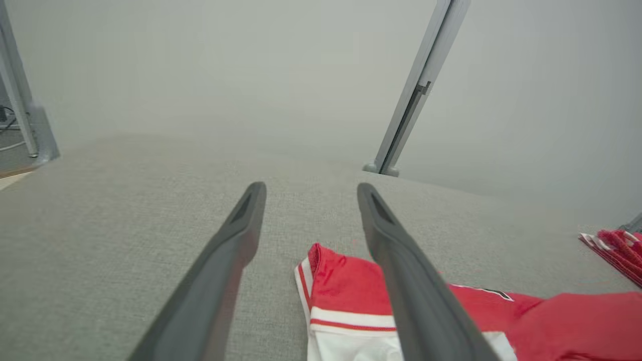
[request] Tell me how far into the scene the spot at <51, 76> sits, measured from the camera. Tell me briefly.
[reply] Approximately 62.2 cm.
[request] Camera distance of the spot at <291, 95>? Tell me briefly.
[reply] Looks like 64.7 cm.
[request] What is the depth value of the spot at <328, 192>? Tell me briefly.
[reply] Maybe 35.6 cm.
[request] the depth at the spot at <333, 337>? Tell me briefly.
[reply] The depth is 17.6 cm.
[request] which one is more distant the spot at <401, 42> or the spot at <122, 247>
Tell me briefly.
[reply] The spot at <401, 42> sits farther back.
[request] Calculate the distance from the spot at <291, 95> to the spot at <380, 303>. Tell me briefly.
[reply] It comes to 55.9 cm.
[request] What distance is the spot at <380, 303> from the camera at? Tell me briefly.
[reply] About 20.2 cm.
